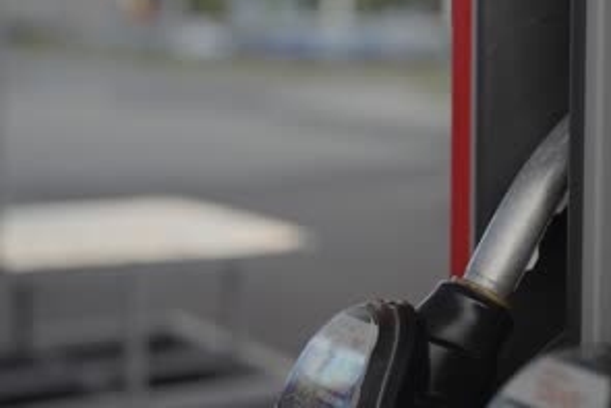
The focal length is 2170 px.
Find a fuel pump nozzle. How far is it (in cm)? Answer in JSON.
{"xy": [522, 218], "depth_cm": 153.5}
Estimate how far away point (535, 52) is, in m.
1.621
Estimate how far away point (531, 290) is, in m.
1.650
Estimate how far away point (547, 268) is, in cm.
164.5
